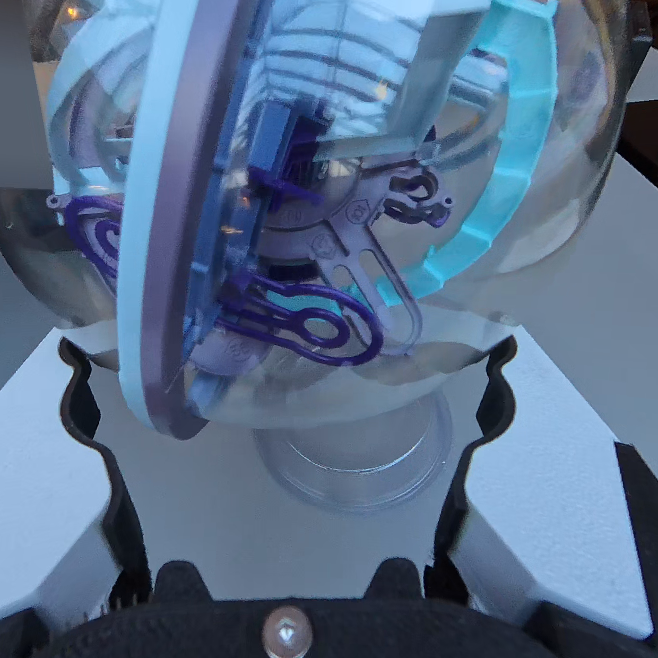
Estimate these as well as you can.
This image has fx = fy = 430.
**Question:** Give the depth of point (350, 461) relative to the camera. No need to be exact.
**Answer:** 0.23 metres

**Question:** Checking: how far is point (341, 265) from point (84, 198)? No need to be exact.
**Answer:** 0.05 metres

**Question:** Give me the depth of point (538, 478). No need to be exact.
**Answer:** 0.08 metres

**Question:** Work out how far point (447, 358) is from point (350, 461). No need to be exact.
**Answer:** 0.15 metres

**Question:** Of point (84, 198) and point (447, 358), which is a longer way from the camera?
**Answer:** point (447, 358)

